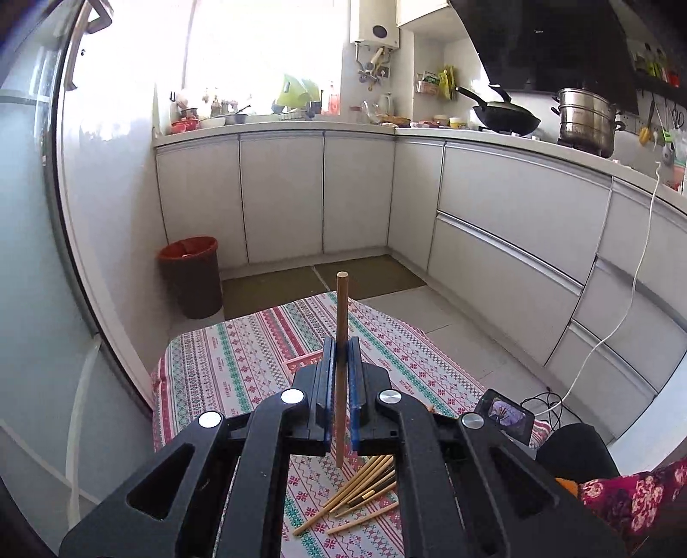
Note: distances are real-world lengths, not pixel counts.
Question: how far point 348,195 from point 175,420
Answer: 125.5 centimeters

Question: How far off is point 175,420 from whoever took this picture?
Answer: 36.5 centimeters

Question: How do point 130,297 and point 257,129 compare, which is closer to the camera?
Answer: point 130,297

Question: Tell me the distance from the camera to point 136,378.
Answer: 36.5 centimeters

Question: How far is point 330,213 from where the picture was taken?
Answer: 135.9 centimeters

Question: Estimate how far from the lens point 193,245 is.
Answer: 107.3 centimeters

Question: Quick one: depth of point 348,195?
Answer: 134.6 centimeters

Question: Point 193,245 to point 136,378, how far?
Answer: 84.3 centimeters

